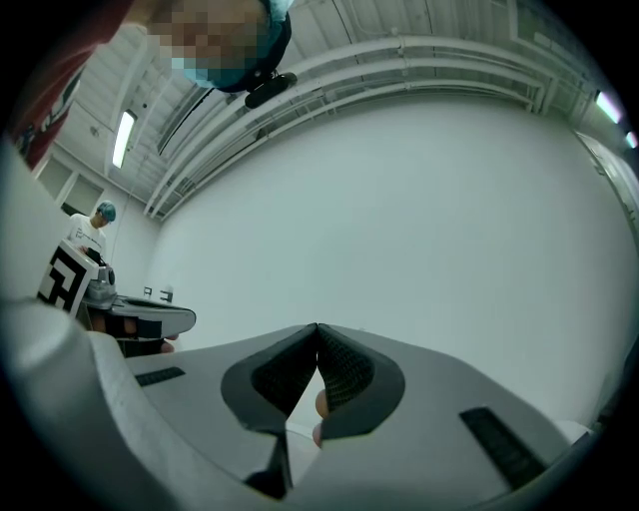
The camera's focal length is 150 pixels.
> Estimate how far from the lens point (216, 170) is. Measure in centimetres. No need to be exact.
145cm, roughly.
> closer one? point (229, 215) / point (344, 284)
It looks like point (344, 284) is nearer.
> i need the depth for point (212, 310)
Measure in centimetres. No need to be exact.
I'd say 76cm.
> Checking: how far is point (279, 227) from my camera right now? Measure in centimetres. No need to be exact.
Maybe 78cm.
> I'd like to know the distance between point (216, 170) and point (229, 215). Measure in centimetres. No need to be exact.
Close to 94cm.
